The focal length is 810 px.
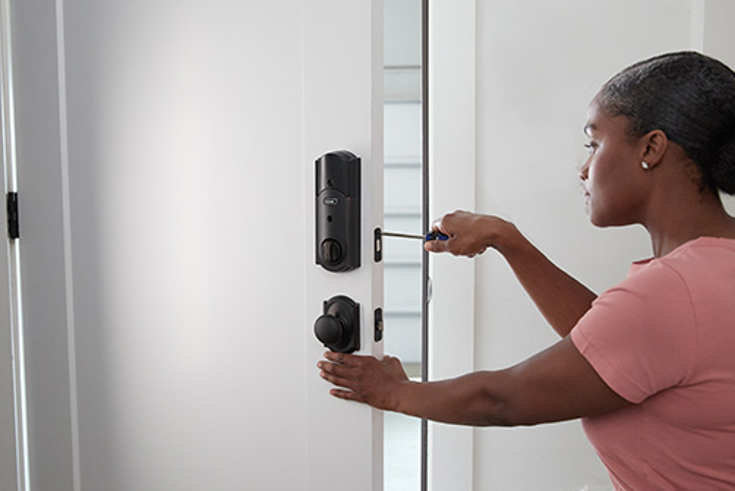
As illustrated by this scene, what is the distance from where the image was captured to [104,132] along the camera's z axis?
154 cm

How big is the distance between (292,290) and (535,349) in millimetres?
710

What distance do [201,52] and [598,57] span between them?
0.85 m

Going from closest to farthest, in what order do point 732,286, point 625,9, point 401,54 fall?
point 732,286 → point 625,9 → point 401,54

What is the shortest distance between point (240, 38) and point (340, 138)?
274 millimetres

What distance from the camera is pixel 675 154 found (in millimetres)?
1150

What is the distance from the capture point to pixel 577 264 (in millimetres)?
1782

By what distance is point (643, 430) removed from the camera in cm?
112

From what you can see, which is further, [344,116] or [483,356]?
[483,356]

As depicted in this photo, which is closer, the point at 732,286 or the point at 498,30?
the point at 732,286

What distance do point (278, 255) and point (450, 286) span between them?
0.60m

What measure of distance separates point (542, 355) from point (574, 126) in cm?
80

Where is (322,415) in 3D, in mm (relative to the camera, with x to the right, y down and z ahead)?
(-73, 276, 1315)

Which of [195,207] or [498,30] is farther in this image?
[498,30]

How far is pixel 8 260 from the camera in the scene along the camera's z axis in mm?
1637

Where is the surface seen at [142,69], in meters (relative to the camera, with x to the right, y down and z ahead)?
(-0.41, -0.32, 1.48)

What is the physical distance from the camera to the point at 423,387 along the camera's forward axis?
3.90 ft

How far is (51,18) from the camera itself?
61.9 inches

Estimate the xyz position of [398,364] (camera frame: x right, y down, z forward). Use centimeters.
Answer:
(5, 19, 127)

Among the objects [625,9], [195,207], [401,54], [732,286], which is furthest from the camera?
[401,54]

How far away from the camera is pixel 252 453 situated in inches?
56.0

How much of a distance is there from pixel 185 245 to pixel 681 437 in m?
0.88

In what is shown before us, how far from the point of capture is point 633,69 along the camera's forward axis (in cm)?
122
